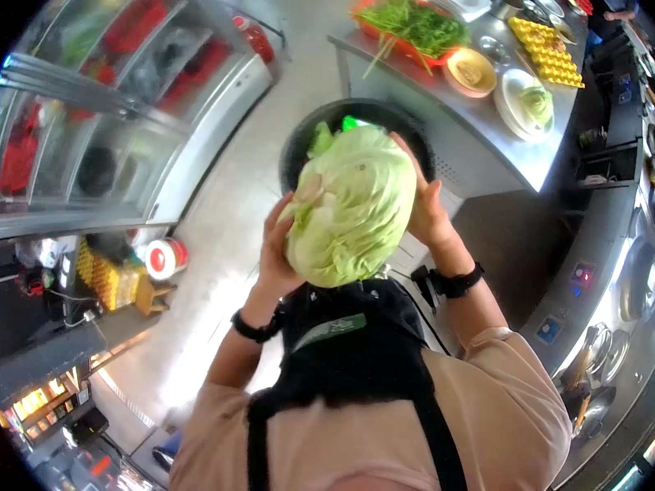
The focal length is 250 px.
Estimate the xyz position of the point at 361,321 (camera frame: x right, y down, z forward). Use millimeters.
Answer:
(54, 124, 394)

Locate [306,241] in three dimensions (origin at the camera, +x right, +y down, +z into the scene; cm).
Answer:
(-2.2, -0.4, 26.7)

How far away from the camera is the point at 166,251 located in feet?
4.295

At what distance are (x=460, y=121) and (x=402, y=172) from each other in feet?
1.799

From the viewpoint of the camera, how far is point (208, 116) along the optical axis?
3.648 feet

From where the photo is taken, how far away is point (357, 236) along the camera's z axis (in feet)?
0.755

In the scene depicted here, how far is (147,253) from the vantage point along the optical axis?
4.328 ft

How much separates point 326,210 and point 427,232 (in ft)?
0.453

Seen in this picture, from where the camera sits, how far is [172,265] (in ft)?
4.192

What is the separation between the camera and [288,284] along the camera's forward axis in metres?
0.356

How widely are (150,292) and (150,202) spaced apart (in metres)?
0.685

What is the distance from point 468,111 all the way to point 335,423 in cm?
76.1

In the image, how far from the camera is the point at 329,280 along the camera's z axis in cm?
26.2

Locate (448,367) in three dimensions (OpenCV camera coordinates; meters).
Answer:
(0.142, 0.146, 0.249)

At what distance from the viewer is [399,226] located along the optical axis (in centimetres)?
23.1

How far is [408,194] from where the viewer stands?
0.779ft
